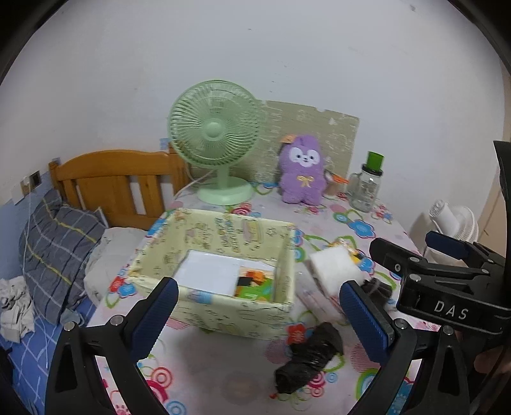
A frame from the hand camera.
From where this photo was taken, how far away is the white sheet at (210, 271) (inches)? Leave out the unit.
11.9
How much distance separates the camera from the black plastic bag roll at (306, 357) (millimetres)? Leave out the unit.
180
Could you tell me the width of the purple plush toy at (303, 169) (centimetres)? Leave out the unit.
12.4
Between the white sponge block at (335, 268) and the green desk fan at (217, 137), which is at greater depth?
green desk fan
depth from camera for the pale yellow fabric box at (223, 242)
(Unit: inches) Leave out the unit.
12.2
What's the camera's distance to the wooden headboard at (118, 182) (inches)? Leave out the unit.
25.0
